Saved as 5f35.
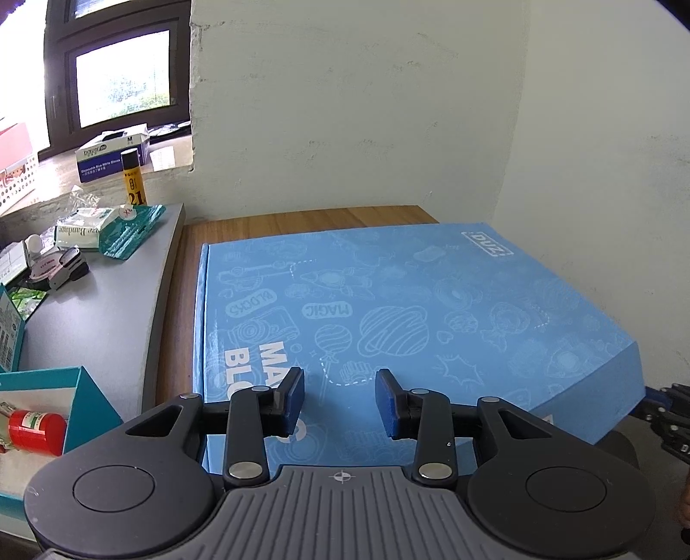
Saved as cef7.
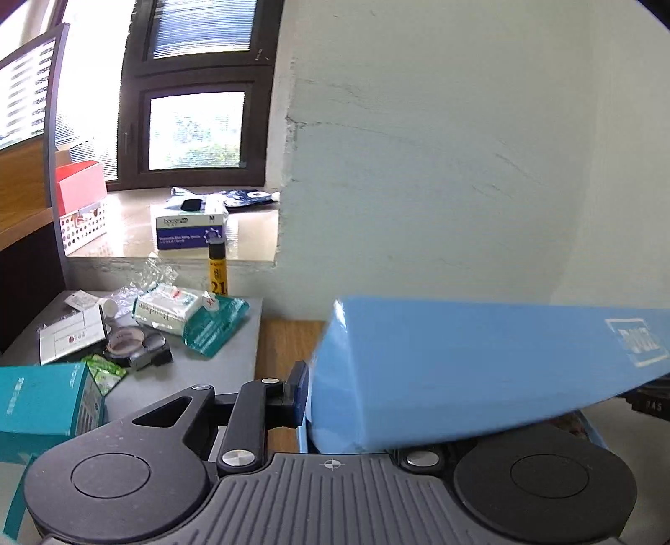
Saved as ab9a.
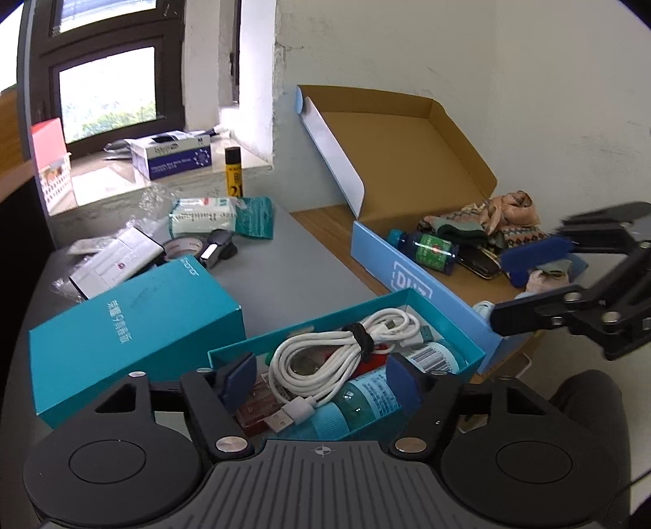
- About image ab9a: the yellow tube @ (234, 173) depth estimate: 439 mm
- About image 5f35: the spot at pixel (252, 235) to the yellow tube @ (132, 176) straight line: 199 mm
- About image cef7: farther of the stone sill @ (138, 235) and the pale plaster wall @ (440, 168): the stone sill
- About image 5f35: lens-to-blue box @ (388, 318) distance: 221 mm
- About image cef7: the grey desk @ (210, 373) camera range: 332 mm
